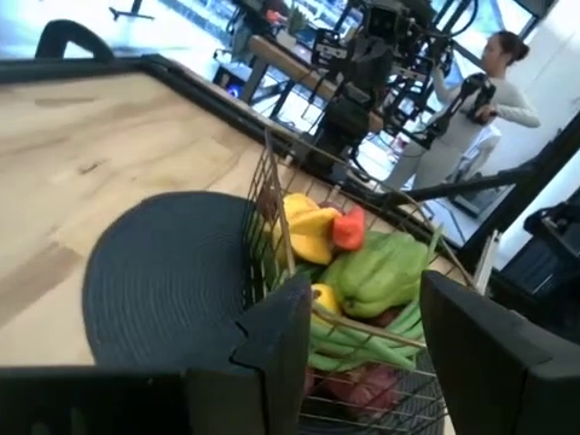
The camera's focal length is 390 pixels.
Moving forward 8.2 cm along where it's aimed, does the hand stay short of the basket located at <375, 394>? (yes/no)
yes
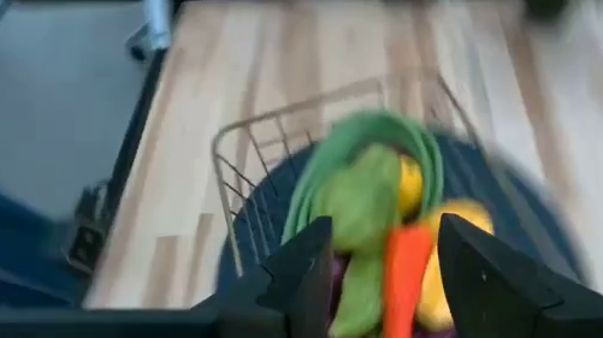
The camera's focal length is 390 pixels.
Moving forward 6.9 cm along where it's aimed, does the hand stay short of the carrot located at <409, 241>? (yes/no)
yes
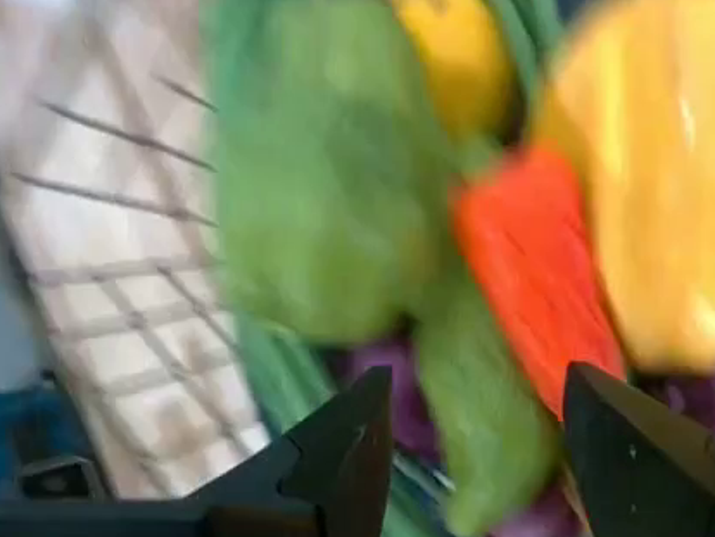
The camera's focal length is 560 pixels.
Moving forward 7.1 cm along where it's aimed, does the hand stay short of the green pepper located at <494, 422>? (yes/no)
no
